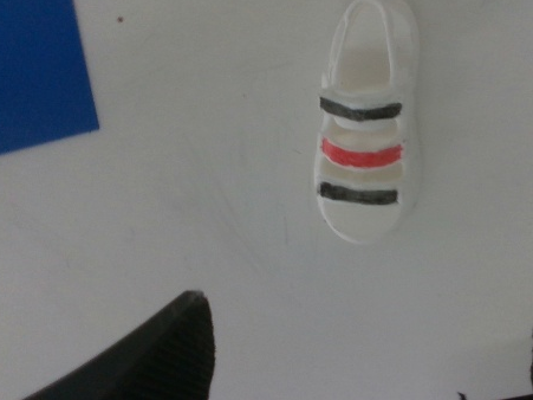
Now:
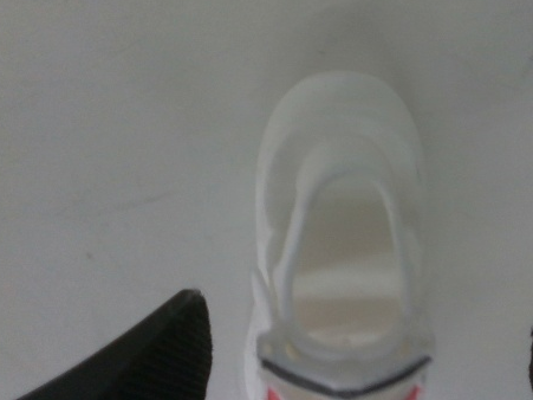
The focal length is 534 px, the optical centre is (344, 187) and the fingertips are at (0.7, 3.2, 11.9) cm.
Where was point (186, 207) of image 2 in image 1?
[296, 71]
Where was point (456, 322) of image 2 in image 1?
[443, 155]
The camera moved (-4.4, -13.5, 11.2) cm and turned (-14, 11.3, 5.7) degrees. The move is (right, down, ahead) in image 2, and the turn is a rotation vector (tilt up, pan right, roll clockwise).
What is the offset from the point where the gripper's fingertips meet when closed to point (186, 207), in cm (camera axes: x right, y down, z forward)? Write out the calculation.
In image 1: (296, 71)
Lens distortion: small
Without the rotation = (296, 71) rotated by (14, -11.3, -5.7) degrees = (156, -73)
Shift in y = -73 - 207 = -280 px
Pixels from centre = -73 - 187 = -260 px
Depth = (focal length * move down - pixels from centre * move ahead) / shift = (534 * (-13.5) - (-260) * 11.2) / (-280) = (-7209 - (-2912)) / (-280) = -4297 / (-280) = 15.3 cm
Right of the camera = (x - centre x) * depth / focal length = (186 - 344) * 15.3 / 534 = -4.5 cm
Down from the camera = (y - centre y) * depth / focal length = (207 - 187) * 15.3 / 534 = 0.6 cm
From the fingertips = (right, down, depth) - fingertips = (-4.5, 0.6, 15.3) - (0.7, 3.2, 11.9) = (-5.2, -2.6, 3.4) cm
Between the fingers? no
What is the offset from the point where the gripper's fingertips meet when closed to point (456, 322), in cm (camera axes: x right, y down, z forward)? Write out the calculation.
In image 1: (443, 155)
Lens distortion: small
Without the rotation = (443, 155) rotated by (14, -11.3, -5.7) degrees = (328, 16)
Shift in y = 16 - 322 = -306 px
Pixels from centre = 16 - 187 = -171 px
Depth = (focal length * move down - pixels from centre * move ahead) / shift = (534 * (-13.5) - (-171) * 11.2) / (-306) = (-7209 - (-1915.2)) / (-306) = -5293.8 / (-306) = 17.3 cm
Right of the camera = (x - centre x) * depth / focal length = (456 - 344) * 17.3 / 534 = 3.6 cm
Down from the camera = (y - centre y) * depth / focal length = (322 - 187) * 17.3 / 534 = 4.4 cm
From the fingertips = (right, down, depth) - fingertips = (3.6, 4.4, 17.3) - (0.7, 3.2, 11.9) = (2.9, 1.2, 5.4) cm
Between the fingers? no
